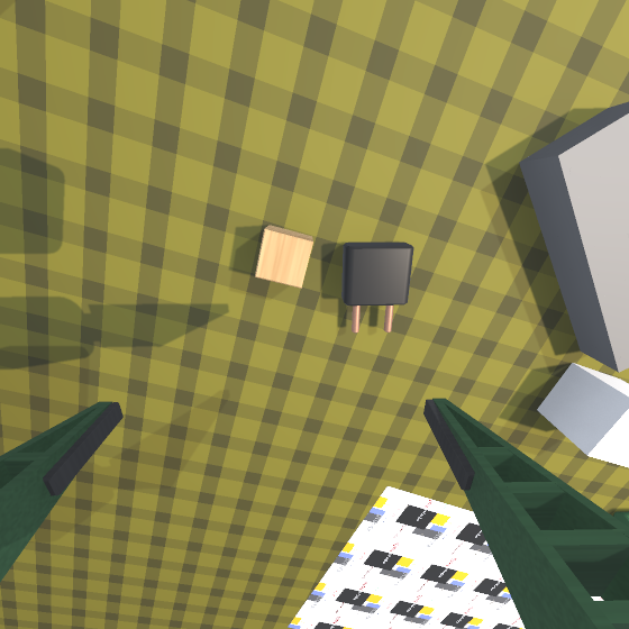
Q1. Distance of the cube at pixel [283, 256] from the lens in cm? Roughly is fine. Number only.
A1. 14

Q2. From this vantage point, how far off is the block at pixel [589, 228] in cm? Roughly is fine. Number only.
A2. 14

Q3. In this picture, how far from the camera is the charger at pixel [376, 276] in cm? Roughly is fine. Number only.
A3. 15

